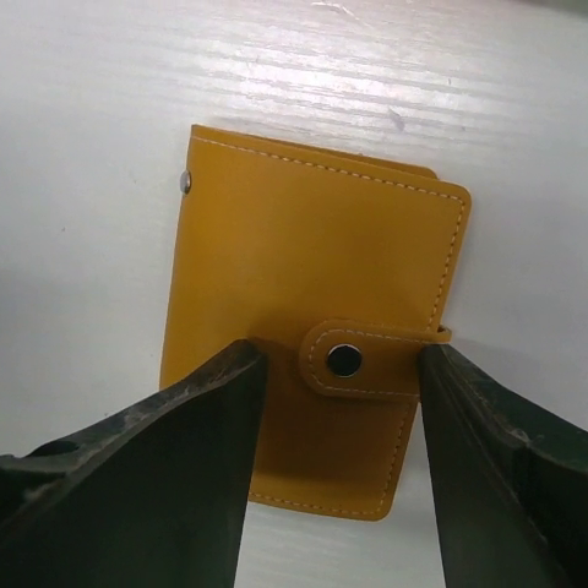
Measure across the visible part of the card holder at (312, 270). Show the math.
Real span ≈ 10.7 cm
Edges: (275, 506), (334, 151)
Span in pixels = √((334 − 275)² + (506 − 151)²) = 360 px
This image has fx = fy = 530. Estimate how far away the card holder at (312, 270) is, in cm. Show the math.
Depth = focal length × real span ÷ span in pixels = 530 × 10.7 ÷ 360 = 15.8 cm
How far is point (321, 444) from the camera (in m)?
0.156
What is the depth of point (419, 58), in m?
0.146
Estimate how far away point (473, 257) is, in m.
0.156
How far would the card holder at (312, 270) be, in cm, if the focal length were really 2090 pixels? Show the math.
Depth = focal length × real span ÷ span in pixels = 2090 × 10.7 ÷ 360 = 62.1 cm
